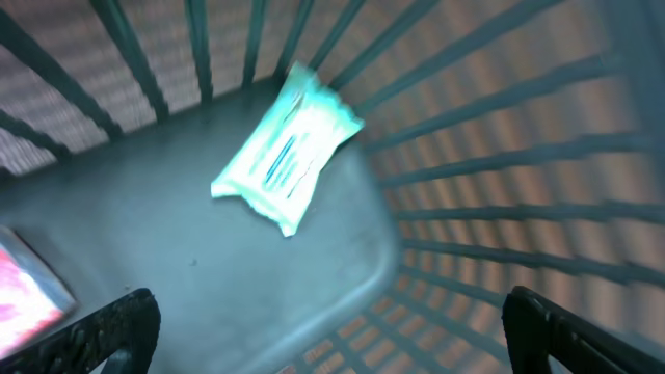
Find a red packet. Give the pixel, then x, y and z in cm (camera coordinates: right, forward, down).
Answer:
[25,286], at (-19.6, 21.2, 6.3)

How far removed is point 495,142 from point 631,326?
0.113 m

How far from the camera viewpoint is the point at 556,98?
15.4 centimetres

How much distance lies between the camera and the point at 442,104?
0.209 meters

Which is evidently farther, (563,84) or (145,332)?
(563,84)

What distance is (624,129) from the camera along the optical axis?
5.49 inches

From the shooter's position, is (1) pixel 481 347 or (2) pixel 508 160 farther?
(1) pixel 481 347

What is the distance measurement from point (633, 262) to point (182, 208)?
0.948 feet

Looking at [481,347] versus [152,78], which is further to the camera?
[481,347]

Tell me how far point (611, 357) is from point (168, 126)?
0.949ft

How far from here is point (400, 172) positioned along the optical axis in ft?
0.928

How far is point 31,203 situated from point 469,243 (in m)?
0.320

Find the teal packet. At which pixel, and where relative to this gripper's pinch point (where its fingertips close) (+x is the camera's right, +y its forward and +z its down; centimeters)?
(288, 148), offset (-3.6, 17.8, -6.6)

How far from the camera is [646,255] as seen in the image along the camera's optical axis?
0.155 m

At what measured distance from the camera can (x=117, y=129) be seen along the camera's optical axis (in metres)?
0.238

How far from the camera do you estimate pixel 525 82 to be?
6.37 inches

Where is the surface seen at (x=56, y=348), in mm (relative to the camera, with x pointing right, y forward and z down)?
(-52, 62, 30)

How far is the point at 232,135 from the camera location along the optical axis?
0.940 ft

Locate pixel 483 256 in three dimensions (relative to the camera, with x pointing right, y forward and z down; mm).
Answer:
(108, 242, 49)
